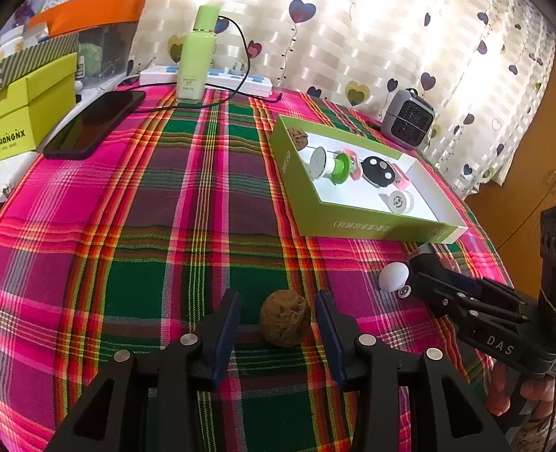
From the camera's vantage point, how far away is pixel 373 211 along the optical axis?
0.163m

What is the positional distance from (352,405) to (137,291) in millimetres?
139

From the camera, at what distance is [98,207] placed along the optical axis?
0.133 meters

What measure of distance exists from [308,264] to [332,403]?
3.69 inches

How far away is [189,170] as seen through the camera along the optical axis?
187 millimetres

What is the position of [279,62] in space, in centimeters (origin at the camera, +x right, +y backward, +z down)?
(0.4, -46.0, -39.9)

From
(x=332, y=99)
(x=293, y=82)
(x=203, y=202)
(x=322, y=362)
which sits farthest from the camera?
(x=332, y=99)

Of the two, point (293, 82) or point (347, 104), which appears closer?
point (293, 82)

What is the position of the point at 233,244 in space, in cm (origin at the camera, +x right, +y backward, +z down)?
(-2.9, -15.0, 1.2)

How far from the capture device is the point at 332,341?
0.254ft

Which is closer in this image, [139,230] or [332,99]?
[139,230]

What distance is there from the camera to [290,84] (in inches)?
19.86

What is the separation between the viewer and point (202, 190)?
0.571 feet

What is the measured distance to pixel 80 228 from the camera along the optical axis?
0.383 ft

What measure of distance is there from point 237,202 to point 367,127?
437 mm

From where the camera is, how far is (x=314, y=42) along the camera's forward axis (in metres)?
0.420

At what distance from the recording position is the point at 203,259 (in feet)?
0.445

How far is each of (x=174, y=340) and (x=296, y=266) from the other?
0.298ft

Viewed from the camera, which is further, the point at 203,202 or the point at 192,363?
the point at 203,202

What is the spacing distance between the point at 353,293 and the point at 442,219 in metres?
0.225

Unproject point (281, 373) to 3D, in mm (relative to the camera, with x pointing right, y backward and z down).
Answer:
(2, -103, 77)

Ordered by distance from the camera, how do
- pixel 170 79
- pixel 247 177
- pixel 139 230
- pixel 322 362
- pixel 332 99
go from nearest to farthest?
1. pixel 322 362
2. pixel 139 230
3. pixel 247 177
4. pixel 170 79
5. pixel 332 99

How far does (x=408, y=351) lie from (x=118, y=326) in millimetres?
189
